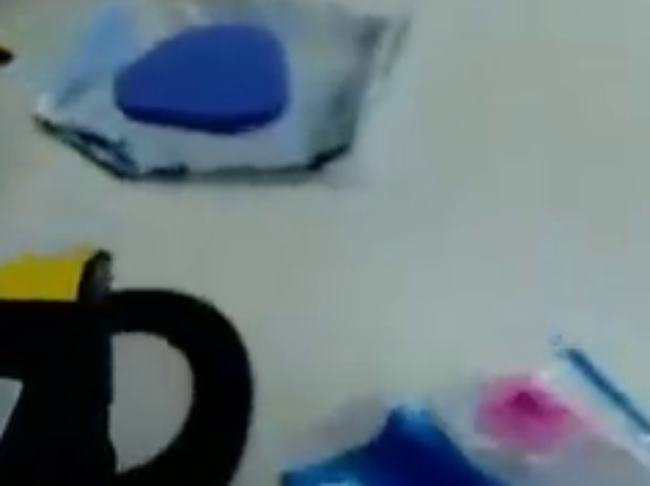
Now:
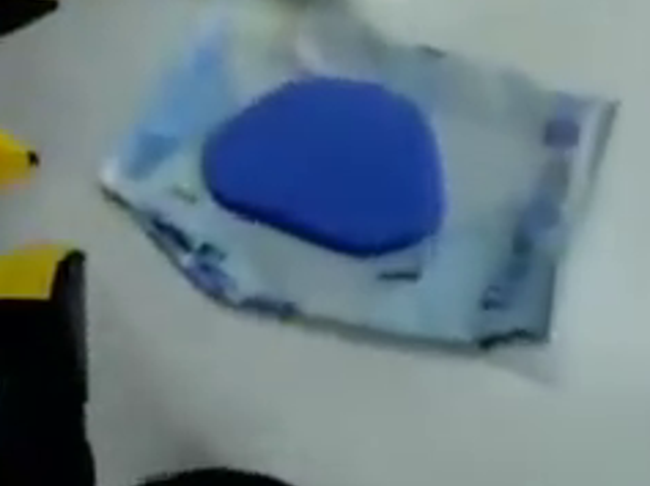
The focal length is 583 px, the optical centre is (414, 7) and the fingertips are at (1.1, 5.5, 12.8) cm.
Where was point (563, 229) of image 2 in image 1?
[365, 85]
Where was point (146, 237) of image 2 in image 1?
[73, 146]
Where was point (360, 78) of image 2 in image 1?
[233, 22]
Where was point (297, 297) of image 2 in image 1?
[185, 163]
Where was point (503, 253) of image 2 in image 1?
[326, 111]
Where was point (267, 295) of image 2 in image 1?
[162, 166]
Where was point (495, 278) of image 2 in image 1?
[320, 126]
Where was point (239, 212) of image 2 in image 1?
[143, 119]
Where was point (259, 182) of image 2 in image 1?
[156, 97]
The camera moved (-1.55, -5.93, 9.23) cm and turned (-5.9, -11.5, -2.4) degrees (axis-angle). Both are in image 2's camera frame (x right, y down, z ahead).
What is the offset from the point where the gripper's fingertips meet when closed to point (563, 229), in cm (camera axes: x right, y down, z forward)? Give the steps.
Same point in image 1: (365, 85)
Lens distortion: too large to triangulate
Depth by eye ~ 16.3 cm
Right of the camera ~ 4.5 cm
Down from the camera ~ 6.7 cm
From the fingertips = (right, down, depth) - fingertips = (4.5, 6.7, 16.3) - (1.1, 5.5, 12.8) = (3.4, 1.2, 3.5) cm
If I closed now, would that point be between the fingertips? no
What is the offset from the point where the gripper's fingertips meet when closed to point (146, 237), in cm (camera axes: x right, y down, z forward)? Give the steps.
Same point in image 1: (73, 146)
Lens distortion: noticeable, but triangulation still works here
Corrected for the turn = (73, 146) rotated by (5.9, 11.5, 2.4) degrees = (216, 64)
Parallax in y = 64 - 237 = -173 px
Pixels from centre = 64 - 7 = 57 px
Depth = (focal length * move down - pixels from centre * move ahead) / parallax = (583 * (-5.93) - 57 * 9.23) / (-173) = (-3457.19 - 526.11) / (-173) = -3983.3 / (-173) = 23.0 cm
Right of the camera ~ -12.1 cm
Down from the camera ~ 10.5 cm
From the fingertips = (right, down, depth) - fingertips = (-12.1, 10.5, 23.0) - (1.1, 5.5, 12.8) = (-13.2, 5.0, 10.2) cm
If I closed now, would that point be between the fingertips? no
